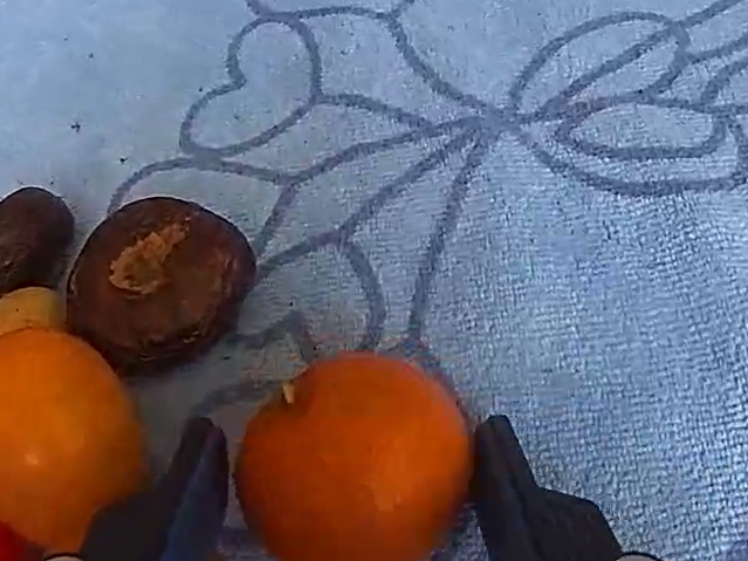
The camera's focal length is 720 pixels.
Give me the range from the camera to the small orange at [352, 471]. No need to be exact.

Roughly 10 cm.

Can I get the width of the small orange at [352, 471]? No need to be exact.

I'd say 4 cm.

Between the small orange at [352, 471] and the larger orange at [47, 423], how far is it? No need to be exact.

Roughly 6 cm.

